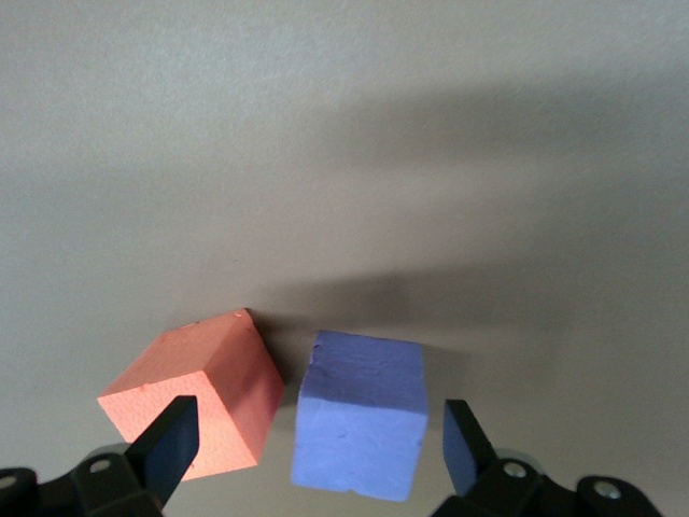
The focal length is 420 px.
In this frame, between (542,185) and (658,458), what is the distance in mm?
197

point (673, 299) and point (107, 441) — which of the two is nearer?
point (673, 299)

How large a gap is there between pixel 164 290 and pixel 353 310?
4.35 inches

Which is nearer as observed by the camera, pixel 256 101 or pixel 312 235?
pixel 256 101

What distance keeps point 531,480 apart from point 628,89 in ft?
0.576

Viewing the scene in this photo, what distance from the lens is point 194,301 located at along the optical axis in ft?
0.795

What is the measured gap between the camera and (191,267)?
23.4cm

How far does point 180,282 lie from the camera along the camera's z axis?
0.238m

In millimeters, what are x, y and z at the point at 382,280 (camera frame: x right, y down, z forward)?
(19, 10, 229)

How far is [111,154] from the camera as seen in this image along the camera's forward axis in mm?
214

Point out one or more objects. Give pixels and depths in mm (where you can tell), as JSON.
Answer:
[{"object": "purple block", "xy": [361, 414], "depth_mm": 192}, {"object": "salmon-orange block", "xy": [199, 392]}]

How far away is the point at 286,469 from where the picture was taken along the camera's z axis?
0.287m

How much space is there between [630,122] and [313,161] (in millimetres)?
149

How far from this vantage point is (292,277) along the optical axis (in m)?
0.232

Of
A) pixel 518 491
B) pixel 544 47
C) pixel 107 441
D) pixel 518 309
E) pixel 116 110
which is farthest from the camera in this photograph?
pixel 107 441

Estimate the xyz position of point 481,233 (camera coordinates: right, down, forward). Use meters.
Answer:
(0.069, -0.015, 0.215)

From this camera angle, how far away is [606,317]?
0.744ft

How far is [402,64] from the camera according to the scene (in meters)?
0.188
